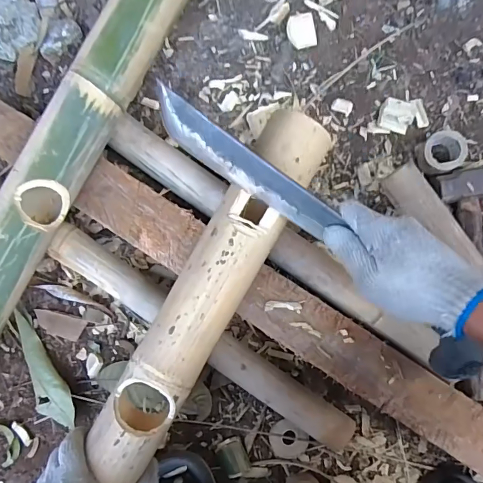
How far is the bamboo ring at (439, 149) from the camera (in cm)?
49.7
